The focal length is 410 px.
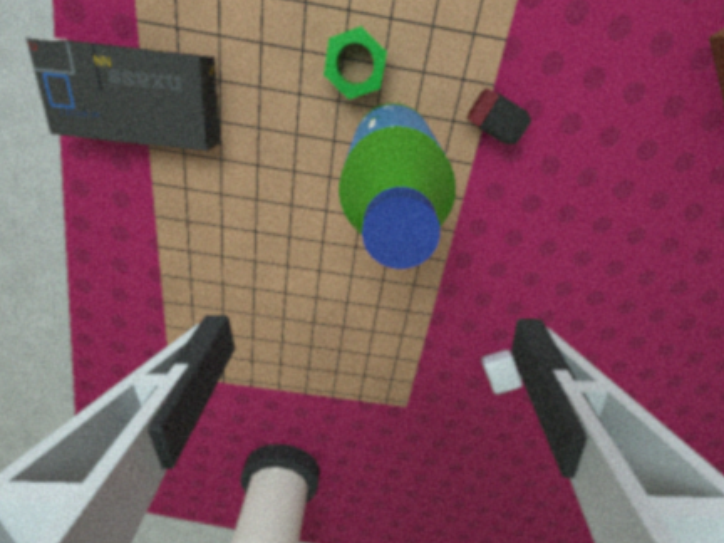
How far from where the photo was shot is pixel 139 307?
0.395 metres

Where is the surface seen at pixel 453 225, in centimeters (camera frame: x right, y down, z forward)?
(7.6, -3.9, 33.8)

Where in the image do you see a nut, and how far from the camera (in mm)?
[332, 62], 267 mm

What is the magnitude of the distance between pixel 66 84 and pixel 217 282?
0.585ft

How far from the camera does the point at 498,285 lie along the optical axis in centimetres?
36.6

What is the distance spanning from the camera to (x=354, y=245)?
0.351 m

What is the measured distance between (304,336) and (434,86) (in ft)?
0.815

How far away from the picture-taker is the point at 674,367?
0.401 meters

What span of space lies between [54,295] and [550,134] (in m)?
1.469

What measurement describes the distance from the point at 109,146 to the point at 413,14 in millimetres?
247

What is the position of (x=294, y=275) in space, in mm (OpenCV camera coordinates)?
(-60, 3, 368)

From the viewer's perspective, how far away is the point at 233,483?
516 mm

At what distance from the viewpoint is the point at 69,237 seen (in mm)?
363

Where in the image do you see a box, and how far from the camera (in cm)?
[128,93], 27.4 cm

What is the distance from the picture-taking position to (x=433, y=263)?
1.168 ft

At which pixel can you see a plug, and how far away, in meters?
(500, 116), 0.277 meters

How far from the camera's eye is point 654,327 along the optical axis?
0.379 metres

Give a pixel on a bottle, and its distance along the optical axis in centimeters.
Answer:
(389,165), 17.6 centimeters
